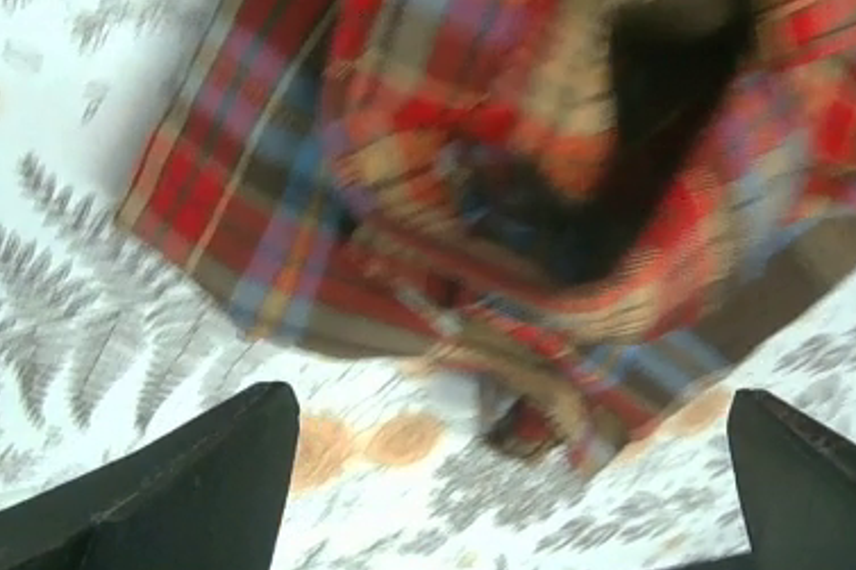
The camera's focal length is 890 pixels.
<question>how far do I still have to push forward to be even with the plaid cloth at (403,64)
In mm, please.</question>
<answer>67 mm</answer>
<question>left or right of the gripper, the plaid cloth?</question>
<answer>Left</answer>
